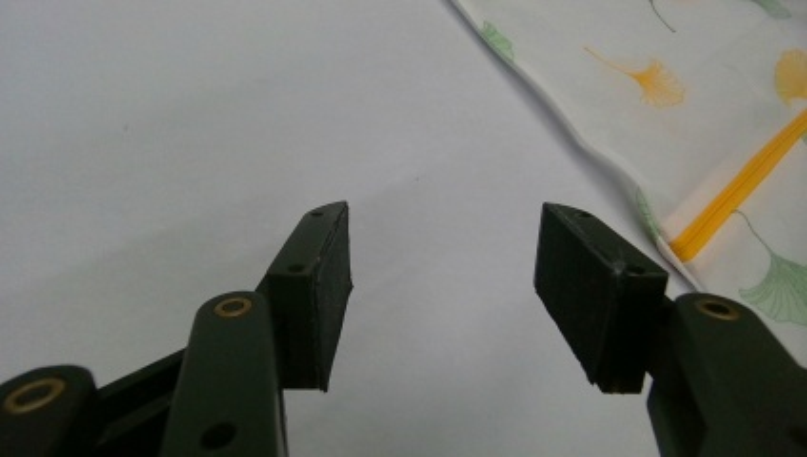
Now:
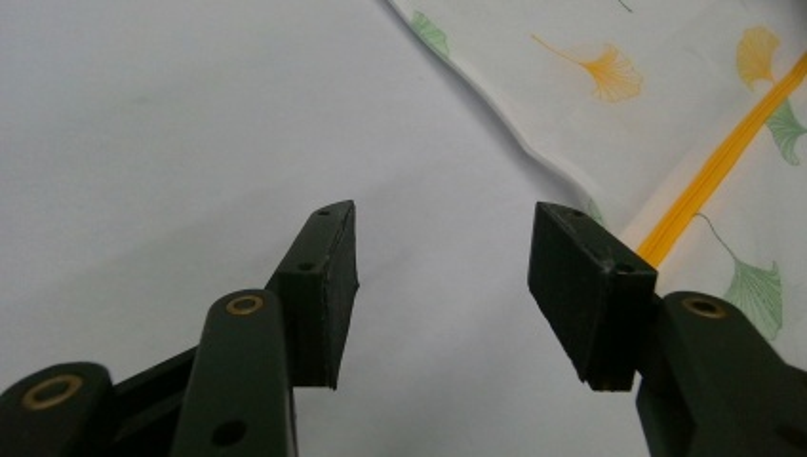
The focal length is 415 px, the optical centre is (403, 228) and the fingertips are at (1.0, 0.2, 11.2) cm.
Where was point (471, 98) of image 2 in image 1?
[531, 97]
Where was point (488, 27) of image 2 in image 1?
[547, 38]
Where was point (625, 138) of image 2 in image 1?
[669, 139]
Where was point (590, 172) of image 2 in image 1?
[638, 166]
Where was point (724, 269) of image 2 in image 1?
[760, 262]
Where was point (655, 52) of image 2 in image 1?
[697, 67]
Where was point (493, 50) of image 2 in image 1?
[552, 58]
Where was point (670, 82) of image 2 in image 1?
[711, 95]
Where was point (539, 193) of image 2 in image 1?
[589, 182]
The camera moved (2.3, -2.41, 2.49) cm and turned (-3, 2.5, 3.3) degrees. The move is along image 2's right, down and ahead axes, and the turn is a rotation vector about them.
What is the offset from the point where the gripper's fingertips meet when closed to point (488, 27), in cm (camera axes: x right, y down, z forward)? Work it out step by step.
Match in image 1: (547, 38)
Lens distortion: small
Without the rotation = (547, 38) rotated by (3, -2.5, -3.3) degrees = (519, 6)
Shift in x = 519 − 488 = 31 px
Pixels from centre = 519 − 403 = 116 px
Depth = (focal length × move right − pixels from centre × move ahead) ÷ shift = (415 × 2.3 − 116 × 2.49) ÷ 31 = (954.5 − 288.84) ÷ 31 = 665.66 ÷ 31 = 21.5 cm
Right of the camera = (x − centre x) × depth ÷ focal length = (488 − 403) × 21.5 ÷ 415 = 4.4 cm
Down from the camera = (y − centre y) × depth ÷ focal length = (27 − 228) × 21.5 ÷ 415 = -10.4 cm
From the fingertips = (right, down, depth) − fingertips = (4.4, -10.4, 21.5) − (1.0, 0.2, 11.2) = (3.4, -10.6, 10.3) cm
If I closed now, would that point be between the fingertips? no
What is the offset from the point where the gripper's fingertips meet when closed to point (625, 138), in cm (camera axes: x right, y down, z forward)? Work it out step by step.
Match in image 1: (669, 139)
Lens distortion: small
Without the rotation = (669, 139) rotated by (3, -2.5, -3.3) degrees = (641, 104)
Shift in y = 104 − 138 = -34 px
Pixels from centre = 104 − 228 = -124 px
Depth = (focal length × move down − pixels from centre × move ahead) ÷ shift = (415 × (-2.41) − (-124) × 2.49) ÷ (-34) = (-1000.15 − (-308.76)) ÷ (-34) = -691.39 ÷ (-34) = 20.3 cm
Right of the camera = (x − centre x) × depth ÷ focal length = (625 − 403) × 20.3 ÷ 415 = 10.9 cm
Down from the camera = (y − centre y) × depth ÷ focal length = (138 − 228) × 20.3 ÷ 415 = -4.4 cm
From the fingertips = (right, down, depth) − fingertips = (10.9, -4.4, 20.3) − (1.0, 0.2, 11.2) = (9.9, -4.6, 9.1) cm
If I closed now, would that point be between the fingertips? no
